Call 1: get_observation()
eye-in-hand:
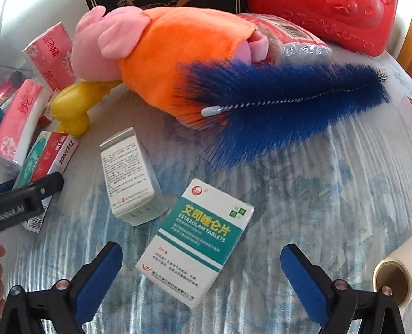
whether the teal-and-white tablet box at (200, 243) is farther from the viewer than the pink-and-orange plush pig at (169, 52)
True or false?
False
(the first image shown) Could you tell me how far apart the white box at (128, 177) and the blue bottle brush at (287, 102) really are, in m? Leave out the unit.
0.124
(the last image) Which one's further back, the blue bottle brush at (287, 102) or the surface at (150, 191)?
blue bottle brush at (287, 102)
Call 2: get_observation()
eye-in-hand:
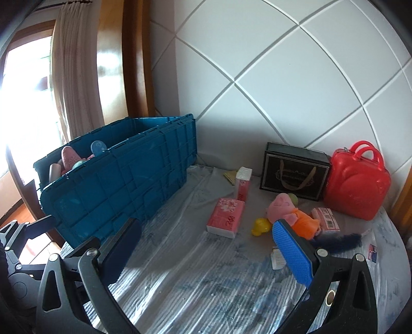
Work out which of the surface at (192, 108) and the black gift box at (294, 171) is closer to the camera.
black gift box at (294, 171)
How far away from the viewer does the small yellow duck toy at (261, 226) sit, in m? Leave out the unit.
0.427
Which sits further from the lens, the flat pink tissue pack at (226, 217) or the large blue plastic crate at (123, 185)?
flat pink tissue pack
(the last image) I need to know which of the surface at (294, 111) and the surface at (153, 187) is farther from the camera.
surface at (294, 111)
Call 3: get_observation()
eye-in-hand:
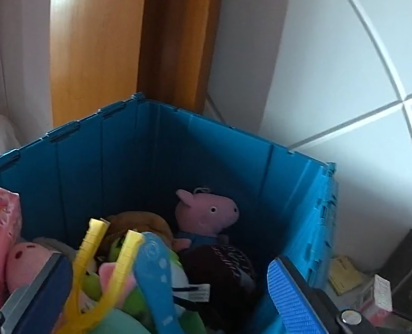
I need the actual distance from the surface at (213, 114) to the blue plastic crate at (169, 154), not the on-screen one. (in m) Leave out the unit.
0.181
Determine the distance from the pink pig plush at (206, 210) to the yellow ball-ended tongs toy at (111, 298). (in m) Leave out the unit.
0.341
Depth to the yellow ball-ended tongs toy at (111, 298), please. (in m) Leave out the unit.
0.209
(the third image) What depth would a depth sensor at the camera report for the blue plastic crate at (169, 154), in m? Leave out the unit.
0.599
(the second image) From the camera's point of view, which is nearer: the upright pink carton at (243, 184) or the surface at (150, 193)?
surface at (150, 193)
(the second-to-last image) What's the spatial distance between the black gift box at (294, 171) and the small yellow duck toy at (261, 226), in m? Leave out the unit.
0.264
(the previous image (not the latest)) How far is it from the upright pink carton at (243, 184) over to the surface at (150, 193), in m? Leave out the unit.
0.301
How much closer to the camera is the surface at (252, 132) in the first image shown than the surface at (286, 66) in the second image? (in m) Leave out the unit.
0.351
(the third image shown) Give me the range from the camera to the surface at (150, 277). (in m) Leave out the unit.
0.262
